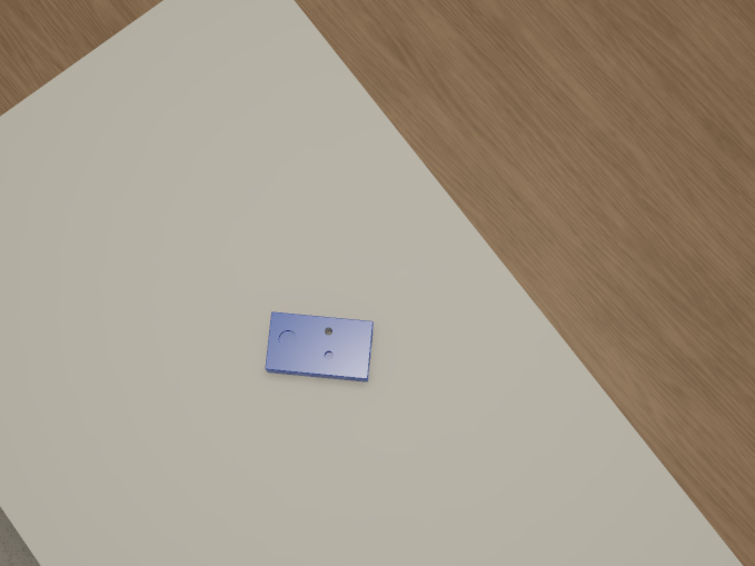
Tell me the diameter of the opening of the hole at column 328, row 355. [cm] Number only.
0.7
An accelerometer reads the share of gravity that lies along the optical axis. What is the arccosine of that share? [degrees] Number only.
10
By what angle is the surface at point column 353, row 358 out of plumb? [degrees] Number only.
90
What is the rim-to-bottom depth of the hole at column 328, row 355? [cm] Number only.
0.8
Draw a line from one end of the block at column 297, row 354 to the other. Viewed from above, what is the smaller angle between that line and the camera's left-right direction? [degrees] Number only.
6
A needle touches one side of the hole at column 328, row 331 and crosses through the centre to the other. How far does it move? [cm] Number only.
0.6
